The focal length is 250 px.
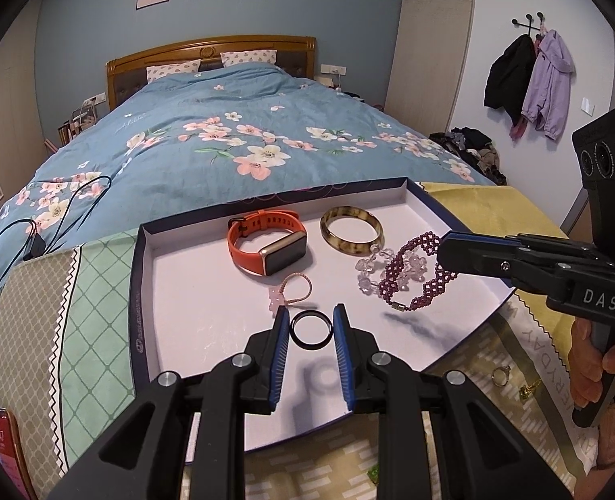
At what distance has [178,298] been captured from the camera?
0.170 metres

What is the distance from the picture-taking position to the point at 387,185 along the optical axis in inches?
10.92

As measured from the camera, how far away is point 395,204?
0.290m

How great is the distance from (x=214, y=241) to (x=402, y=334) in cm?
17.6

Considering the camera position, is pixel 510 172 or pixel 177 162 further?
pixel 510 172

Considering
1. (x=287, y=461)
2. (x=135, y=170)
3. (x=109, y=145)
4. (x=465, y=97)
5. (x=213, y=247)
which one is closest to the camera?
(x=287, y=461)

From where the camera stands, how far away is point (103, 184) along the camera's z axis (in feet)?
1.554

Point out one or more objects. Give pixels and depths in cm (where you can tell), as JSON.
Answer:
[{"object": "tray", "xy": [146, 312], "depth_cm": 14.8}, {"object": "ring", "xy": [296, 289]}, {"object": "cloth", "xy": [90, 312]}, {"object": "bangle", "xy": [351, 230]}, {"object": "watch", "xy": [267, 247], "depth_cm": 18.0}, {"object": "bed", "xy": [227, 122], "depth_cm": 65.7}]

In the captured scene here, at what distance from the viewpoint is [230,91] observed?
1.220 metres

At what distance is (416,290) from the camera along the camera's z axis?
0.641ft

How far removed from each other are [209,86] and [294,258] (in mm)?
1611

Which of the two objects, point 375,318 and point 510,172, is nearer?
point 375,318

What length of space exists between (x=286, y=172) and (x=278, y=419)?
411mm

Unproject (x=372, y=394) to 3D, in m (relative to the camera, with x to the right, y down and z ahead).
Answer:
(0.020, 0.046, 0.067)

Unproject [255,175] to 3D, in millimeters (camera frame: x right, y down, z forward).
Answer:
(-92, -133, 425)

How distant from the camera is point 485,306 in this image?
7.29 inches

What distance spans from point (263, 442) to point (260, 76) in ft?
6.087

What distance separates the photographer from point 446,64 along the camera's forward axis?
135.6 cm
